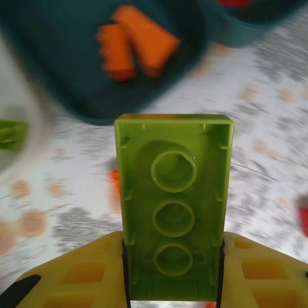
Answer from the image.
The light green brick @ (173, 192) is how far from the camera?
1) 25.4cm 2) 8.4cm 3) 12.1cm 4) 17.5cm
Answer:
2) 8.4cm
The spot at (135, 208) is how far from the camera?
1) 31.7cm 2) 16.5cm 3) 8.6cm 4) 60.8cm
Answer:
3) 8.6cm
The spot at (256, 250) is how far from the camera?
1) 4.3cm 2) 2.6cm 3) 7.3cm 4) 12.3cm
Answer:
3) 7.3cm
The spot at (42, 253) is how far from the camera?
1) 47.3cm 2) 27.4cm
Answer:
2) 27.4cm
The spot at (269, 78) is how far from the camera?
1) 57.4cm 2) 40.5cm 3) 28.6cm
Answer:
3) 28.6cm
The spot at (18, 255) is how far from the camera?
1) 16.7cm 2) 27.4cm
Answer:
2) 27.4cm
